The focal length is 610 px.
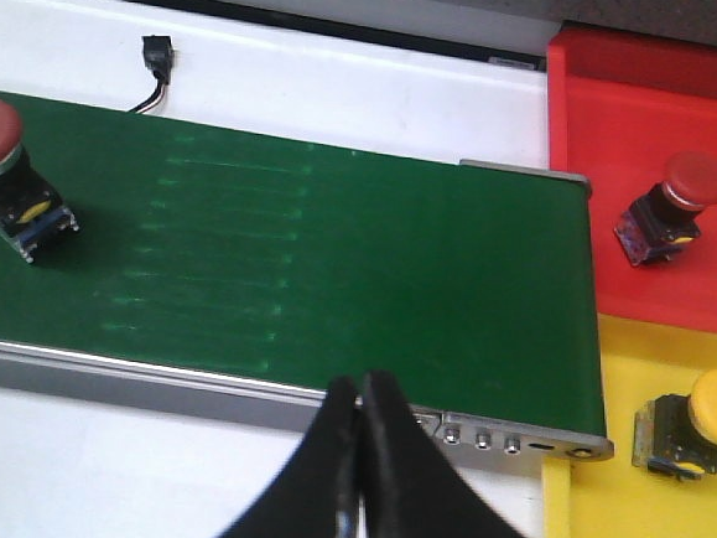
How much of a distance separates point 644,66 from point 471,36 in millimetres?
137

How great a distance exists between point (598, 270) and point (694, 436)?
130 mm

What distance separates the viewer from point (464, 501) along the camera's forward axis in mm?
73

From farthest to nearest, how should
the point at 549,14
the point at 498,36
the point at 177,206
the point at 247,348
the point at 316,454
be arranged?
the point at 498,36 → the point at 549,14 → the point at 177,206 → the point at 247,348 → the point at 316,454

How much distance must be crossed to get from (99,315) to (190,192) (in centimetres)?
8.1

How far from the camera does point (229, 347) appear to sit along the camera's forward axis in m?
0.29

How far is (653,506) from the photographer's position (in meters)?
0.33

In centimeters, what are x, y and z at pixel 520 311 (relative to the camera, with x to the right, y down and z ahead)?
(8.3, 2.2, 31.1)

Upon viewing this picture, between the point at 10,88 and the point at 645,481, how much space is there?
19.62 inches

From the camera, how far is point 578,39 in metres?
0.47

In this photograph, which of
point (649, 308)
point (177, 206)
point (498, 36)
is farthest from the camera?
point (498, 36)

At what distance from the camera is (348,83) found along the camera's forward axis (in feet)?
1.57

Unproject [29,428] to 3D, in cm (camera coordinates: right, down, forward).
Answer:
(-17.6, 8.5, 33.1)

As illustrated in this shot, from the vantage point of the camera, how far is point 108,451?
32.8 centimetres

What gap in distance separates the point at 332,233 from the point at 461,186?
0.265 ft

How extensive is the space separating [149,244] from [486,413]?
186 mm

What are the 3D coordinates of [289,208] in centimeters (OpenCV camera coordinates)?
(-3.8, -3.3, 33.1)

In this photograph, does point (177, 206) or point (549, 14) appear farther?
point (549, 14)

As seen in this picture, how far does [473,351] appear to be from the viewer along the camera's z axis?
29.8cm

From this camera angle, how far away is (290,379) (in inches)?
11.18

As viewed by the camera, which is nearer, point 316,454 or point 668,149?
point 316,454

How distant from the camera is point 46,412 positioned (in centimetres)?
33.6
